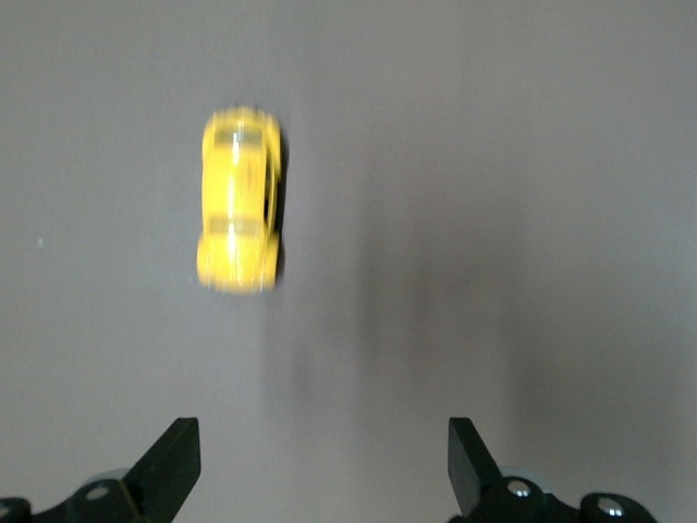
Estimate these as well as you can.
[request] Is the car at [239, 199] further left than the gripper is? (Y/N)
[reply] Y.
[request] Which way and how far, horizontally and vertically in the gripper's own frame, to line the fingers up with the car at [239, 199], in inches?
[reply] 2.0 in to the left and 3.6 in up.
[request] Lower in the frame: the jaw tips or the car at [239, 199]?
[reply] The jaw tips.
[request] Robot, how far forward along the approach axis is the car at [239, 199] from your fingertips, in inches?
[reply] Approx. 3.0 in.
